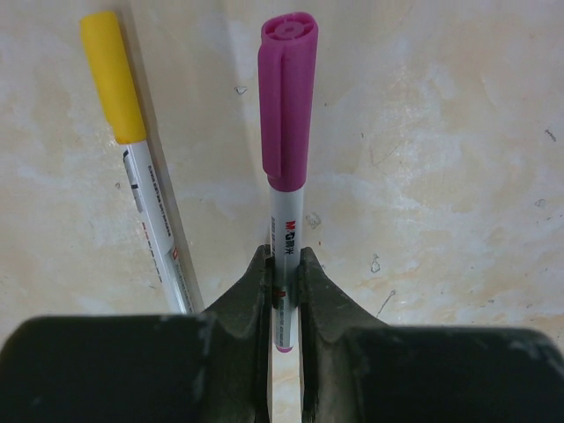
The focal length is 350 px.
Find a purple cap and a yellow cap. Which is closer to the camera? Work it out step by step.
Purple cap: pixel (288, 48), depth ≈ 6.7 cm
Yellow cap: pixel (100, 34), depth ≈ 11.1 cm
Compare the depths: 6.7 < 11.1
Answer: purple cap
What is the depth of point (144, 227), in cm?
13.9
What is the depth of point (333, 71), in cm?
12.8
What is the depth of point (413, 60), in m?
0.127
